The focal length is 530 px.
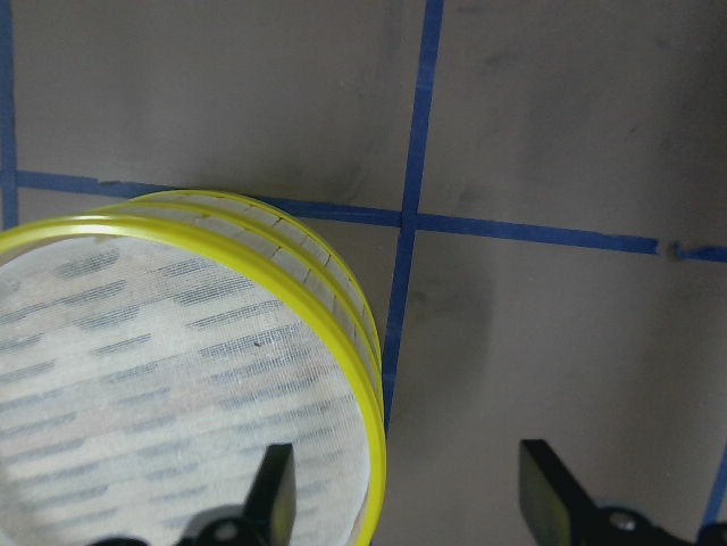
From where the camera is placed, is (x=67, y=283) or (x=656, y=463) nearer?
(x=67, y=283)

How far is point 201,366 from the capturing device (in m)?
0.255

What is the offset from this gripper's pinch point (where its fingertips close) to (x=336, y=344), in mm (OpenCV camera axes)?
(-24, -30, 50)

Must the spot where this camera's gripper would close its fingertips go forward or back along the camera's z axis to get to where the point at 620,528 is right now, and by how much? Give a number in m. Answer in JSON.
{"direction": "back", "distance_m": 0.055}

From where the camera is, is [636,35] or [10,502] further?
[636,35]

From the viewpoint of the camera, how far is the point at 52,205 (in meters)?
0.323

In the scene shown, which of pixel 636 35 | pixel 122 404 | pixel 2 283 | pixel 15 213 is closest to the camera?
pixel 2 283

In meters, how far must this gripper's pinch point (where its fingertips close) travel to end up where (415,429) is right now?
0.202

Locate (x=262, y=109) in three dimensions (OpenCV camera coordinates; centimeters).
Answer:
(-6.3, -9.4, 30.8)

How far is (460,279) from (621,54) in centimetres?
15.9

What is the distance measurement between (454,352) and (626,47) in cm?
20.6

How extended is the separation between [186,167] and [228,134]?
1.30 inches

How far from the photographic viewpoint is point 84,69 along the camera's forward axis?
304mm

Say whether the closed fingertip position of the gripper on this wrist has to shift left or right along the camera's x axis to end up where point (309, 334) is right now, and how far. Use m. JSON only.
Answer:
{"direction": "left", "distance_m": 0.039}

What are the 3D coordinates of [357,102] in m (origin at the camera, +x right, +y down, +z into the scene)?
(-0.008, -0.097, 0.307)

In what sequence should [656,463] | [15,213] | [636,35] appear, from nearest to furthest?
[636,35] → [15,213] → [656,463]

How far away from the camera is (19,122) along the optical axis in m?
0.312

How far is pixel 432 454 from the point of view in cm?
35.9

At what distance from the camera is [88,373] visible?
256 mm

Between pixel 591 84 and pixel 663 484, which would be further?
pixel 663 484

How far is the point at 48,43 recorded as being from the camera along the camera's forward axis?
301 millimetres

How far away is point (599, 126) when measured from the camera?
30.8 centimetres

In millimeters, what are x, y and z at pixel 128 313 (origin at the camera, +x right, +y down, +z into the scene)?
(-114, 21, 248)

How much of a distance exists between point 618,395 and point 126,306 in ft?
0.996

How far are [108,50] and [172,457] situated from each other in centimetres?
23.0

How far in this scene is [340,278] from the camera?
289mm

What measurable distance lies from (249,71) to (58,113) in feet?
0.385
